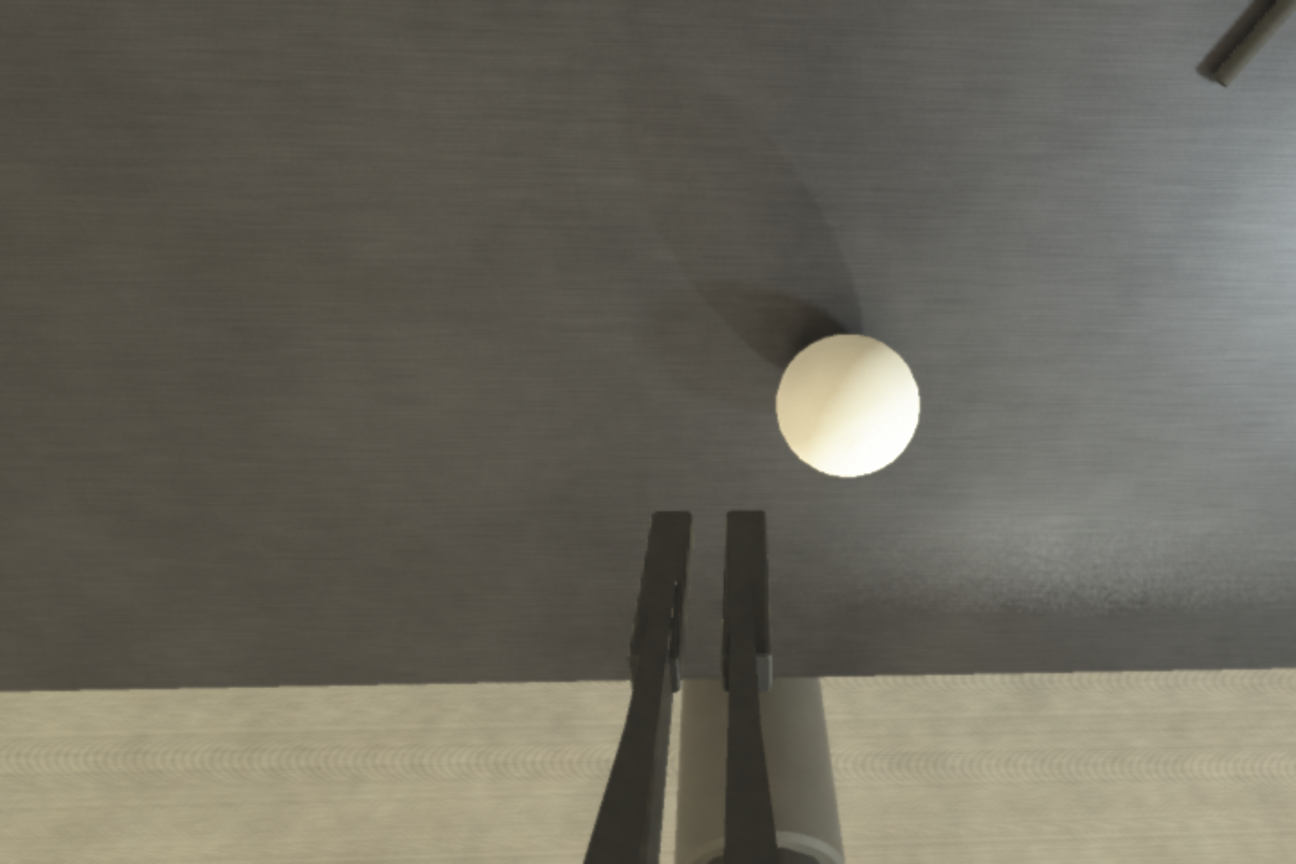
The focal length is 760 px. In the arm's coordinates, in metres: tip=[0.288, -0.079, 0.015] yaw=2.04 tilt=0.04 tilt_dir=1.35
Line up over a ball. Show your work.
Ball: pixel (848, 405)
Spot straight below the gripper: (711, 372)
Error right in the picture: about 0.039 m
Error up in the picture: about 0.011 m (as if seen from straight overhead; perspective puts the point's pixel below the landing spot)
Picture right, in the arm's axes = (cos(yaw), sin(yaw)) = (cos(2.04), sin(2.04)) = (-0.452, 0.892)
Picture up, in the arm's axes = (-sin(yaw), cos(yaw)) = (-0.892, -0.452)
Move = error right * picture right + error up * picture up = 0.039 * (-0.452, 0.892) + 0.011 * (-0.892, -0.452) = (-0.027, 0.030) m
New position = tip + move = (0.288, -0.079) + (-0.027, 0.030) = (0.261, -0.049) m
Length of the move = sqrt((-0.027)^2 + 0.030^2) = 0.040 m
Lined up already (within 0.02 m)? 0.040 >= 0.02, so no
